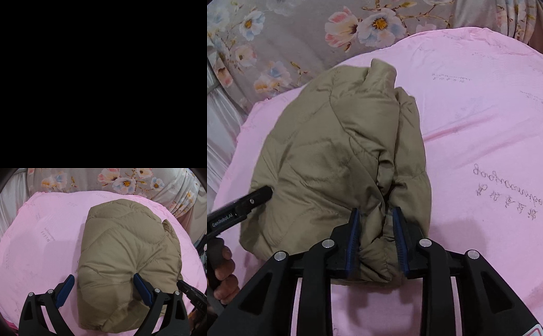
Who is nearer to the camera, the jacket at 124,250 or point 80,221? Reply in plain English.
The jacket at 124,250 is closest.

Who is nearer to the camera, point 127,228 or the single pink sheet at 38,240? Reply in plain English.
Point 127,228 is closest.

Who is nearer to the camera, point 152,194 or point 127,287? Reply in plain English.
Point 127,287 is closest.

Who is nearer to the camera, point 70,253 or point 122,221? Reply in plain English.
Point 122,221 is closest.

